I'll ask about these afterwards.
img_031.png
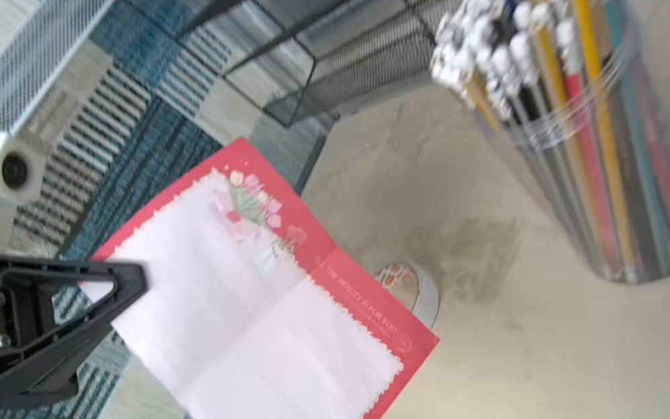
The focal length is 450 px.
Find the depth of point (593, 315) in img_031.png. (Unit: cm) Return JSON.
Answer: {"value_cm": 28.8}
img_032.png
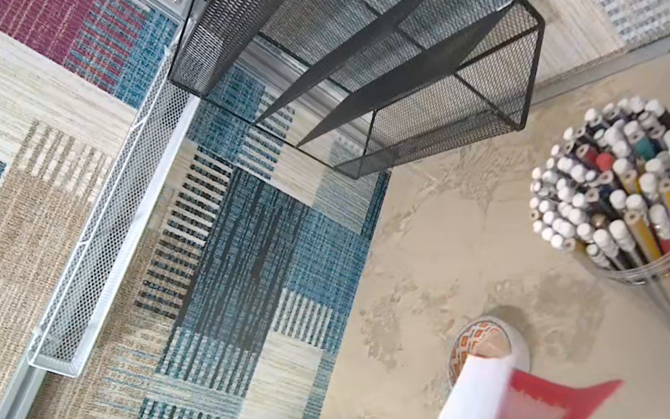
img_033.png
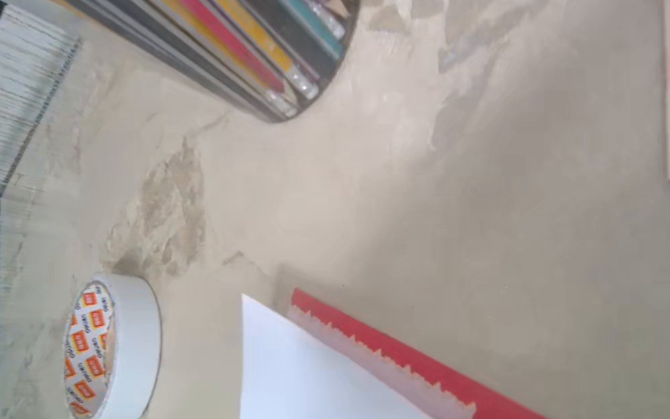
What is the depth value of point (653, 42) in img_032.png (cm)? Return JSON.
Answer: {"value_cm": 48.5}
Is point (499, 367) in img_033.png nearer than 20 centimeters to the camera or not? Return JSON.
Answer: {"value": true}
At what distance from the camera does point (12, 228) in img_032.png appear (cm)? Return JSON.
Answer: {"value_cm": 60.6}
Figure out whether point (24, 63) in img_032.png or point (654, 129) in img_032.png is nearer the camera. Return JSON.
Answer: {"value": "point (654, 129) in img_032.png"}
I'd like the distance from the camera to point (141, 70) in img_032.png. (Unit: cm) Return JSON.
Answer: {"value_cm": 71.1}
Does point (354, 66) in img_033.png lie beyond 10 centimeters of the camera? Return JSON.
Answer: {"value": true}
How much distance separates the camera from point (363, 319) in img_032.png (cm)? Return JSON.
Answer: {"value_cm": 70.1}
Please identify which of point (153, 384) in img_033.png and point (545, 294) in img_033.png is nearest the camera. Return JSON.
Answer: {"value": "point (545, 294) in img_033.png"}
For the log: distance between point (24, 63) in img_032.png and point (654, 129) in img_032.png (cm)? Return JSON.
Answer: {"value_cm": 70.6}
